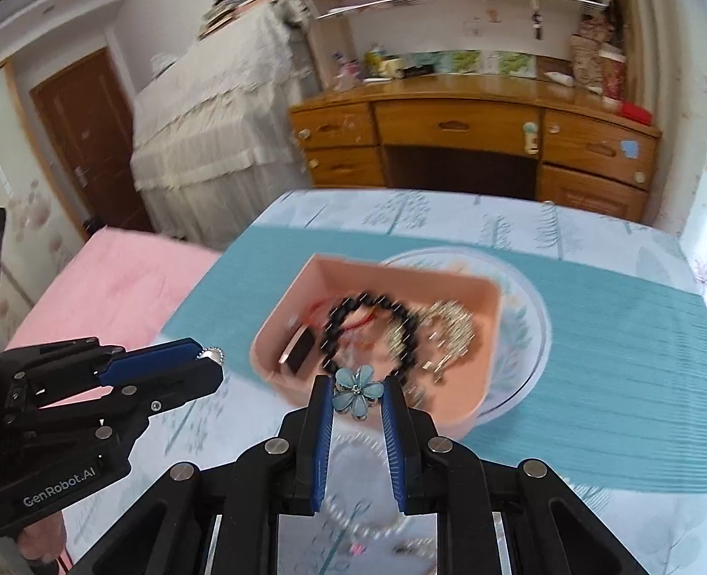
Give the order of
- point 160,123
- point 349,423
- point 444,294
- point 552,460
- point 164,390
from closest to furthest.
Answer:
point 164,390, point 552,460, point 349,423, point 444,294, point 160,123

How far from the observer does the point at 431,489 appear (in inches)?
2.45

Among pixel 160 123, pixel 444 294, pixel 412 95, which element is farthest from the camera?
pixel 160 123

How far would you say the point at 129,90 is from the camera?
201.5 cm

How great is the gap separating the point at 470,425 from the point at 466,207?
0.989 feet

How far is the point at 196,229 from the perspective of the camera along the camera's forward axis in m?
1.664

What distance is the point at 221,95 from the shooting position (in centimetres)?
107.6

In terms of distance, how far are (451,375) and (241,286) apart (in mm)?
276

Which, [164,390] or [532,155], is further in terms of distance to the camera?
[532,155]

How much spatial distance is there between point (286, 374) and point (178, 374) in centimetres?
14.2

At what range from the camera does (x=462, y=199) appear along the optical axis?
40.9cm

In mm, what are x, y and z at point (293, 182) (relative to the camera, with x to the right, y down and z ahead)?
(-249, -437, 1232)

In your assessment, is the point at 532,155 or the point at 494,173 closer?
the point at 532,155

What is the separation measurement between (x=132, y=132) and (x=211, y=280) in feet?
10.500

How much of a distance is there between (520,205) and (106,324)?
97.5cm

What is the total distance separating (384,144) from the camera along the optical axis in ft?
3.057

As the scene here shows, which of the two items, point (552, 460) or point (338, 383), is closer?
point (338, 383)

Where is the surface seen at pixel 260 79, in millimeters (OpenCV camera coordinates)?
(-369, -839, 1007)

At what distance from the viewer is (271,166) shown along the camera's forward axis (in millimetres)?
1147

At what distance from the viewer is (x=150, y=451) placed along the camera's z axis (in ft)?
0.757

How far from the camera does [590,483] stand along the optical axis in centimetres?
13.5

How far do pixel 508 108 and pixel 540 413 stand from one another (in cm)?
77.3

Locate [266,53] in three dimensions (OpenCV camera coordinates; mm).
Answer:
(-339, -932, 946)
